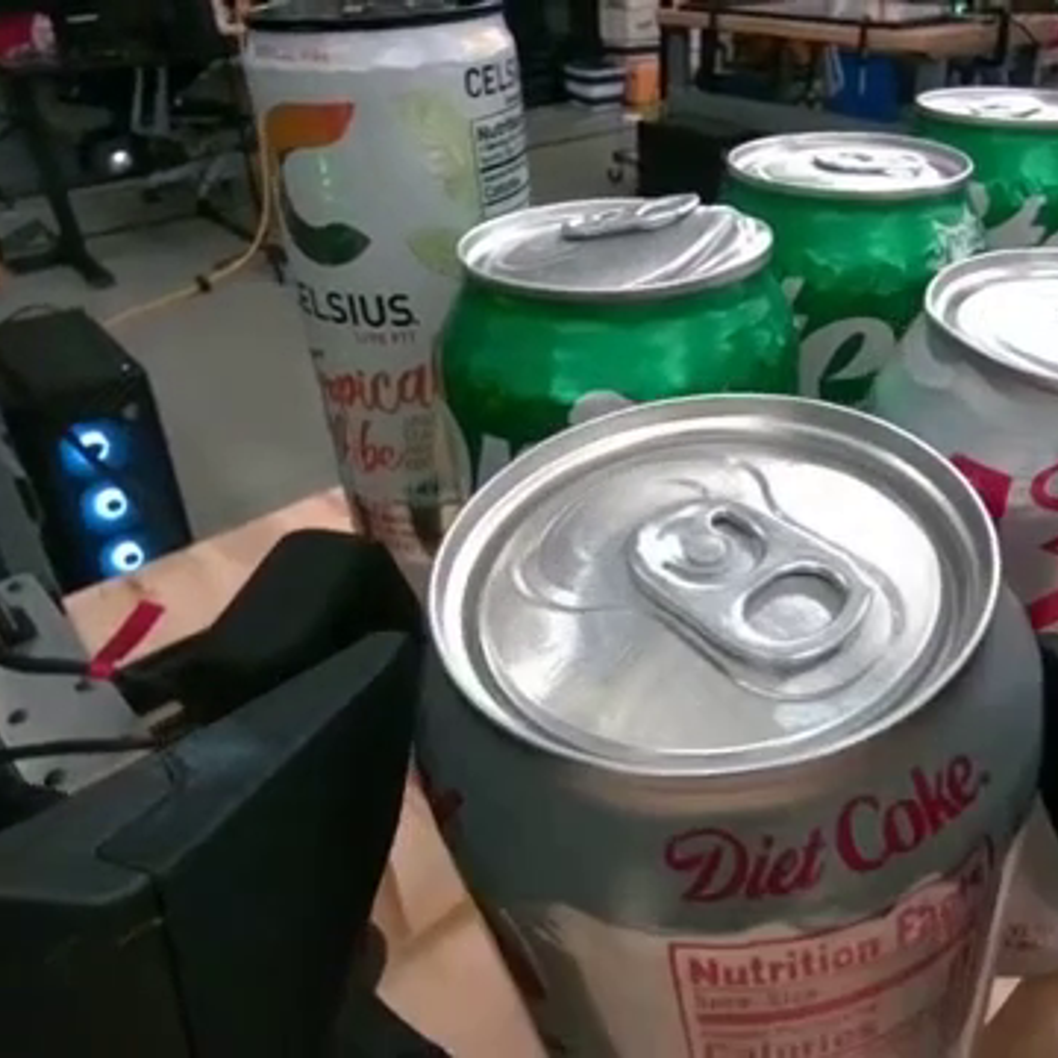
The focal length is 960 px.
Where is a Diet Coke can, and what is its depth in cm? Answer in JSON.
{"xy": [730, 706], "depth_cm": 7.9}
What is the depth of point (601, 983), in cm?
8.5
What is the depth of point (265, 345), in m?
2.927
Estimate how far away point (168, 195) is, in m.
3.922
